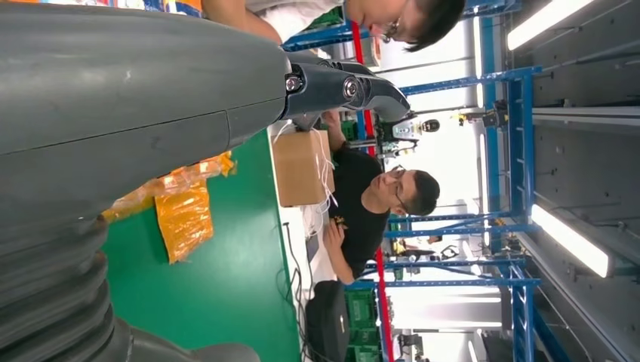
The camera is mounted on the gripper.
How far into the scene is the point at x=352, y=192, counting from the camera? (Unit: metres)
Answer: 1.46 m
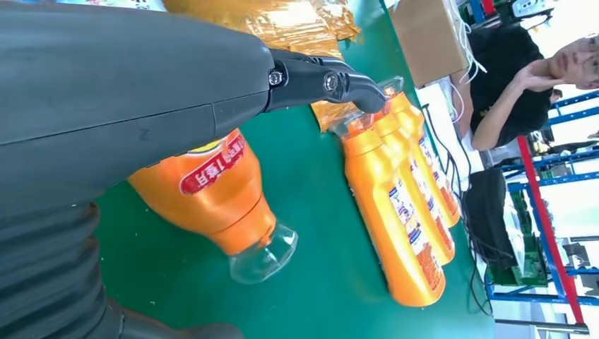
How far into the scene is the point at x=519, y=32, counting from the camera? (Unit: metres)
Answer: 1.13 m
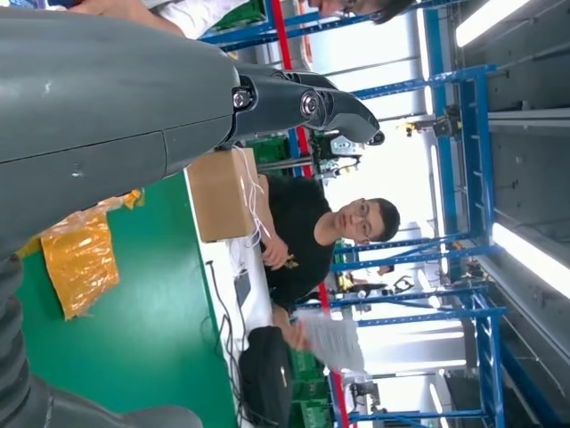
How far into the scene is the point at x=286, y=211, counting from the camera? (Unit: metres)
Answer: 1.52 m
